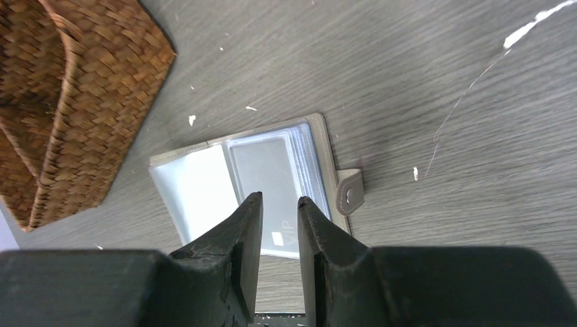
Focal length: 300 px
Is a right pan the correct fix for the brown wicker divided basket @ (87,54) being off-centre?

No

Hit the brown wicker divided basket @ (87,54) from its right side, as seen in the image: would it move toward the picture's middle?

No

